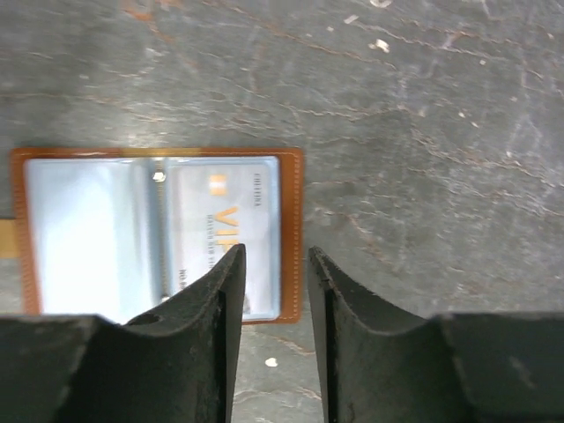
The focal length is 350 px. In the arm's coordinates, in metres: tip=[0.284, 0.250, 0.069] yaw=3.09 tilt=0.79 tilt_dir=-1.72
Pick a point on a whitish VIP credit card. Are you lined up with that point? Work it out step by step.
Whitish VIP credit card: pixel (224, 198)
Where the gripper would land if lowered vertically: (267, 236)
Error right in the image ≈ -0.023 m
Error up in the image ≈ 0.021 m
Image right, in the arm's axes = (cos(yaw), sin(yaw)) = (cos(3.09), sin(3.09)) = (-0.999, 0.052)
Image up, in the arm's axes = (-sin(yaw), cos(yaw)) = (-0.052, -0.999)
Move = error right × image right + error up × image up = -0.023 × (-0.999, 0.052) + 0.021 × (-0.052, -0.999) = (0.022, -0.022) m
New position = tip + move = (0.284, 0.250) + (0.022, -0.022) = (0.306, 0.228) m
Distance to move = √(0.022² + (-0.022)²) = 0.031 m
Lined up (within 0.02 m)? 0.031 ≥ 0.02, so no
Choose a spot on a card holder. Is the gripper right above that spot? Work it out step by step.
Card holder: pixel (120, 226)
Where the gripper would land if lowered vertically: (267, 236)
Error right in the image ≈ -0.080 m
Error up in the image ≈ 0.006 m
Image right, in the arm's axes = (cos(yaw), sin(yaw)) = (cos(3.09), sin(3.09)) = (-0.999, 0.052)
Image up, in the arm's axes = (-sin(yaw), cos(yaw)) = (-0.052, -0.999)
Move = error right × image right + error up × image up = -0.080 × (-0.999, 0.052) + 0.006 × (-0.052, -0.999) = (0.080, -0.010) m
New position = tip + move = (0.284, 0.250) + (0.080, -0.010) = (0.364, 0.240) m
Distance to move = √(0.080² + (-0.010)²) = 0.081 m
Lined up (within 0.02 m)? 0.081 ≥ 0.02, so no
